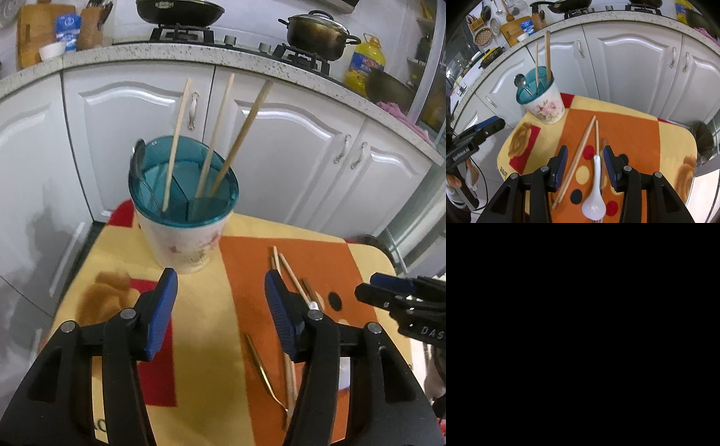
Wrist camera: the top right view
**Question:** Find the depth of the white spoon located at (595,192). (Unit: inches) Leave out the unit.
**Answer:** 7

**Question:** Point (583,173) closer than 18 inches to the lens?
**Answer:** Yes

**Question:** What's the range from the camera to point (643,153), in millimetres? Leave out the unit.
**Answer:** 201

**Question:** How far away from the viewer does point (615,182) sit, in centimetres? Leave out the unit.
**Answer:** 7

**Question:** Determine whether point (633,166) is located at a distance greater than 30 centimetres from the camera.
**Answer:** No

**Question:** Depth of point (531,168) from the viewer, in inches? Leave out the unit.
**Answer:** 10

